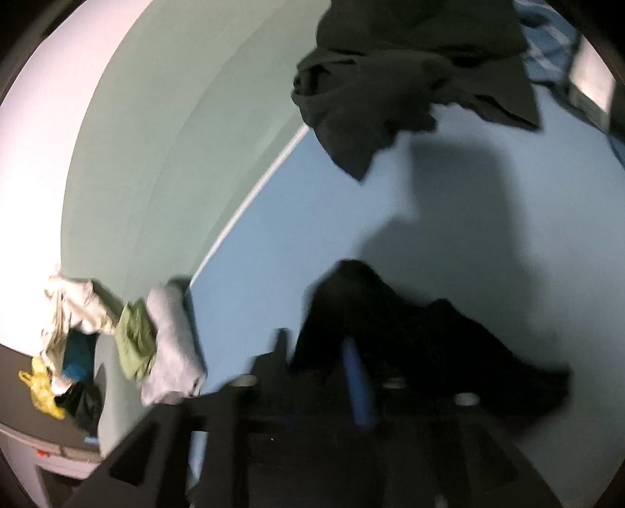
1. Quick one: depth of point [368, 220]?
20.9cm.
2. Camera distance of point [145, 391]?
41.4cm.
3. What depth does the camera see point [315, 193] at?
26.7cm.
